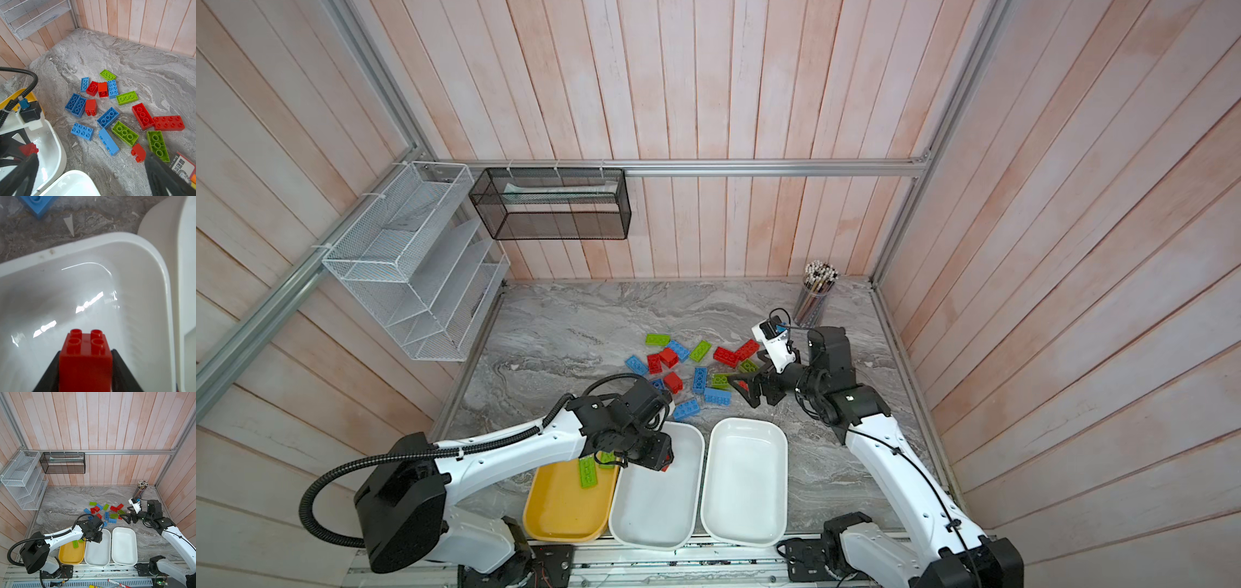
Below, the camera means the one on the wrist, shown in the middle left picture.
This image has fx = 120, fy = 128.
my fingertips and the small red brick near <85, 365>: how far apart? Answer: Something like 2.4 cm.
